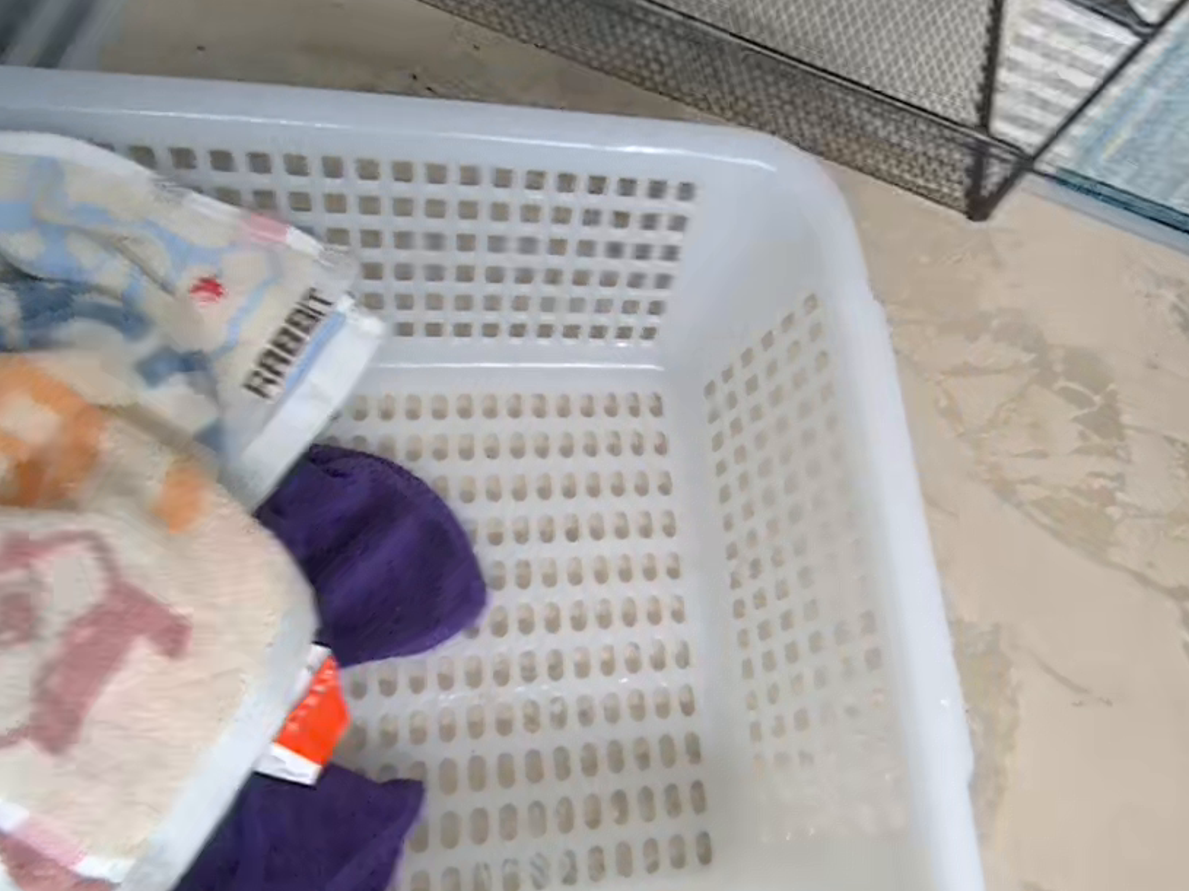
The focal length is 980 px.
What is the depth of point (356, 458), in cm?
35.2
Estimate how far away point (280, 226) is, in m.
0.314
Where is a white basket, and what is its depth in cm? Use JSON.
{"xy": [683, 740], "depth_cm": 35.8}
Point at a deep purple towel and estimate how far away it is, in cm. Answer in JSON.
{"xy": [372, 534], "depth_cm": 34.2}
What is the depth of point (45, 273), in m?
0.288
